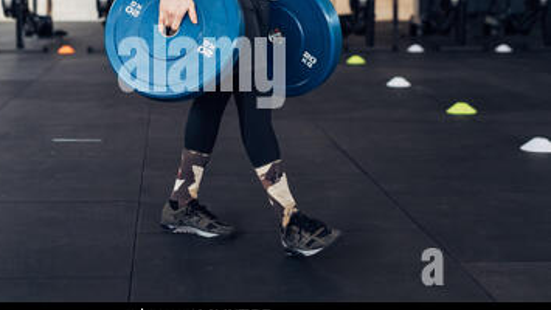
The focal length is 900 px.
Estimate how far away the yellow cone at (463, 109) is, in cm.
497.3
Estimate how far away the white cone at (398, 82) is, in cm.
615.4
